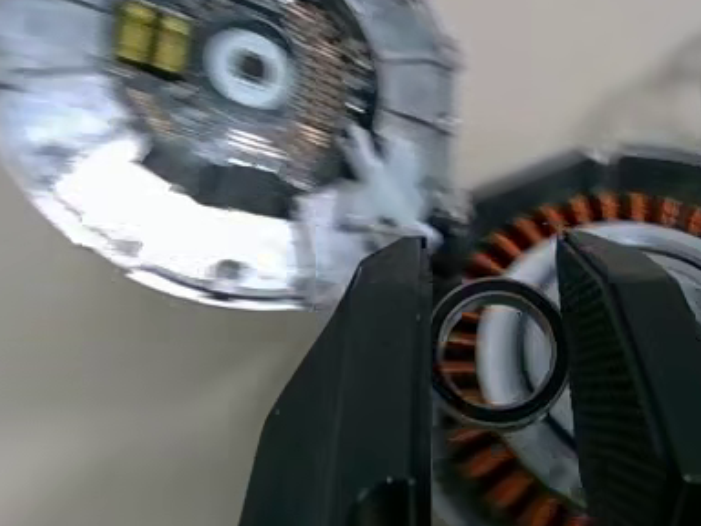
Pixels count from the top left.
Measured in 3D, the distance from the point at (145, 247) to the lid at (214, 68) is 37 millimetres.
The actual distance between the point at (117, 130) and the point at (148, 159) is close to 7 millimetres.
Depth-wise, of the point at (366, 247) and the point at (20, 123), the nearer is the point at (20, 123).
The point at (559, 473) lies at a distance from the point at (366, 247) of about 52 millimetres.
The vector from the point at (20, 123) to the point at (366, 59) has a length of 64 millimetres.
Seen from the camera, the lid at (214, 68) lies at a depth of 131 millimetres.
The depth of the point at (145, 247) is 115 millimetres.
